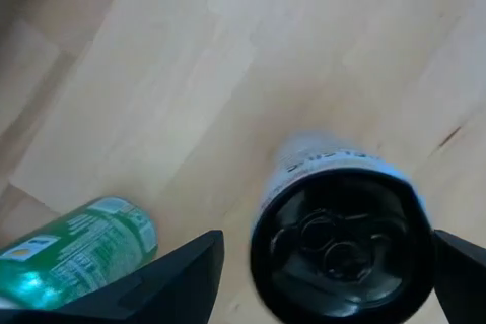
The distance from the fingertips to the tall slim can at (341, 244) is 11 millimetres.
